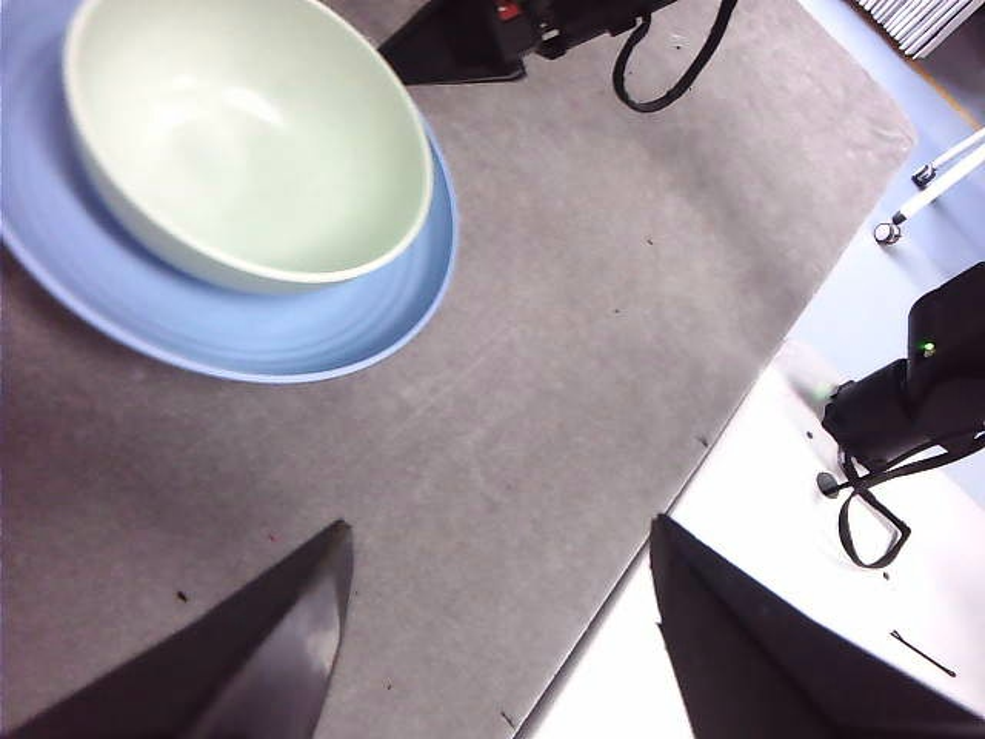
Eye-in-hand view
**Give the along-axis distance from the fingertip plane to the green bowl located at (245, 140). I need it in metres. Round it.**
0.25

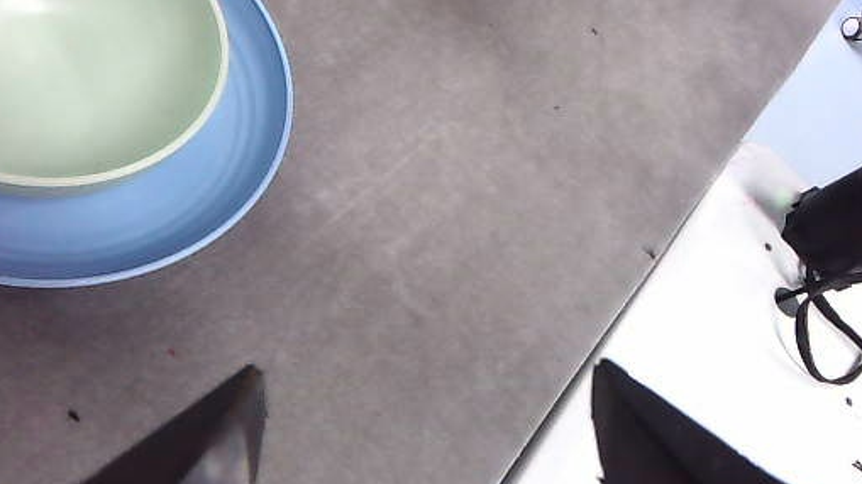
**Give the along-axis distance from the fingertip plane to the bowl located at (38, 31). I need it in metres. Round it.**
0.22

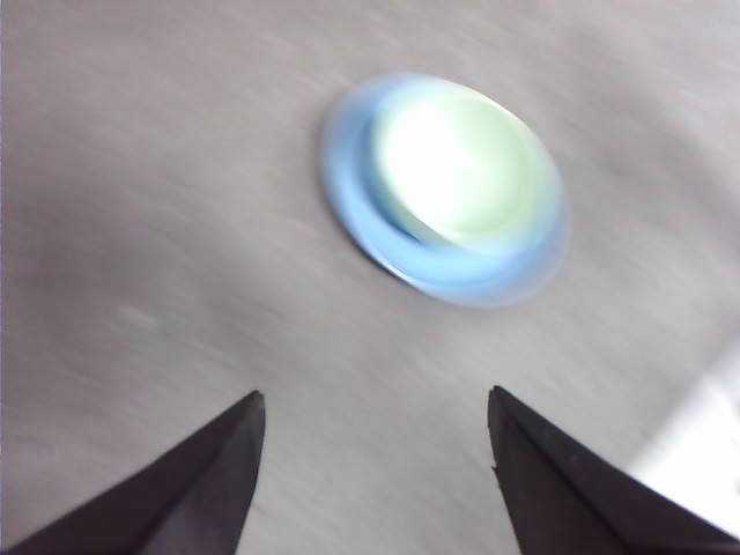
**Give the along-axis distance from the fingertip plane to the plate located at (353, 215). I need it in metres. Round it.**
0.27

